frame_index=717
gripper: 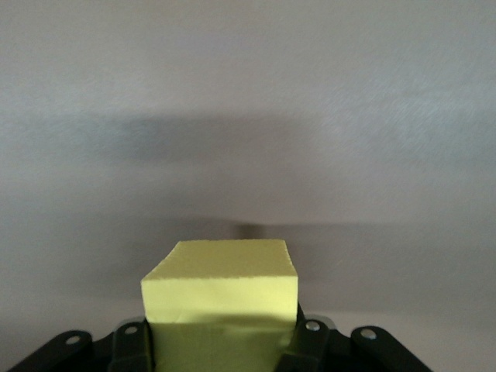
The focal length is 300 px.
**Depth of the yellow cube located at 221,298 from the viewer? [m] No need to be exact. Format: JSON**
{"result_m": 0.11}

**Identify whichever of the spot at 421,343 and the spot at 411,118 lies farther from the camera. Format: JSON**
{"result": "spot at 421,343"}

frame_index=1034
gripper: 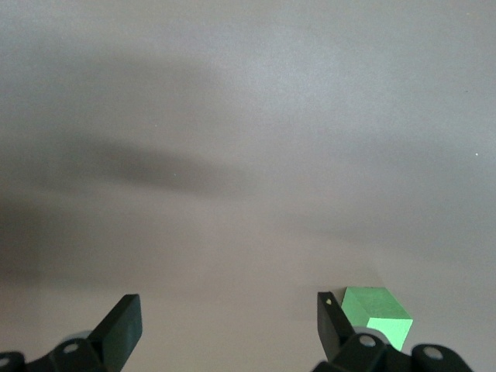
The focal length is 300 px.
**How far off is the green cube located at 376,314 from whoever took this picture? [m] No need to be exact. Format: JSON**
{"result_m": 0.36}

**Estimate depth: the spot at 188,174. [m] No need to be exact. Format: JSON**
{"result_m": 0.32}

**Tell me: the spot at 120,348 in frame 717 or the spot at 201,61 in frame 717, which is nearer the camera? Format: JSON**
{"result": "spot at 120,348 in frame 717"}

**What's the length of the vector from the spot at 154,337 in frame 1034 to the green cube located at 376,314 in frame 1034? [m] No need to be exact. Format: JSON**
{"result_m": 0.29}

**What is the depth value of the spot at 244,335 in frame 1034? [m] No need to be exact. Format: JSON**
{"result_m": 0.41}

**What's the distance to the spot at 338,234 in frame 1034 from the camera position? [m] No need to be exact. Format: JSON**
{"result_m": 0.37}

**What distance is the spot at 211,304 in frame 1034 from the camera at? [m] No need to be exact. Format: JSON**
{"result_m": 0.39}

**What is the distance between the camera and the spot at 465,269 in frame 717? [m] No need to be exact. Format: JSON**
{"result_m": 0.20}

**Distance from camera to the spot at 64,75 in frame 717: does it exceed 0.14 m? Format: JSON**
{"result": true}

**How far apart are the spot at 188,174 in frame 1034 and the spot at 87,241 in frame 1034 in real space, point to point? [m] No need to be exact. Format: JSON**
{"result_m": 0.14}

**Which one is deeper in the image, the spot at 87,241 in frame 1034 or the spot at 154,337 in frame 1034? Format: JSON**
{"result": "spot at 154,337 in frame 1034"}

